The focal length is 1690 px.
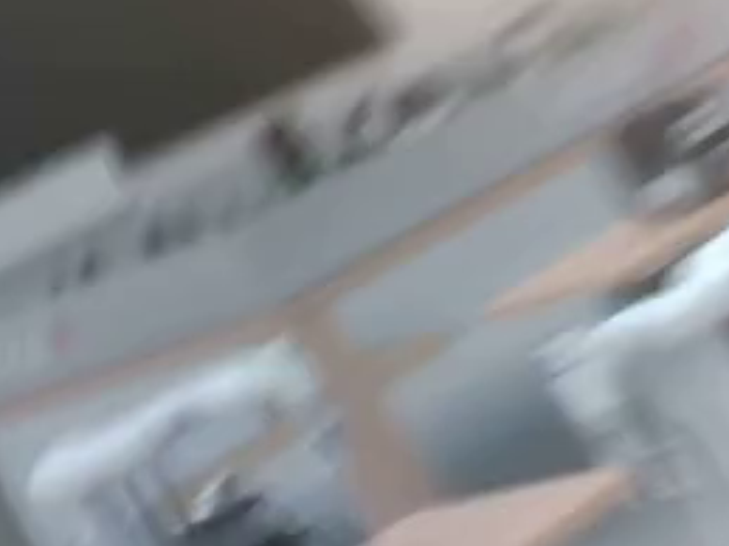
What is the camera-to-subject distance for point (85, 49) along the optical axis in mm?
241

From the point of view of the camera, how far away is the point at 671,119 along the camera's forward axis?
0.920 ft

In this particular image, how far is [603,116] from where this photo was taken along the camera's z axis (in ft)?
0.910

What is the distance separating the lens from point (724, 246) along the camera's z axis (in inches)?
10.76

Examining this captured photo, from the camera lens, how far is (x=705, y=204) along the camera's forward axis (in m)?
0.276

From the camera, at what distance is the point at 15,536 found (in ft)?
0.768
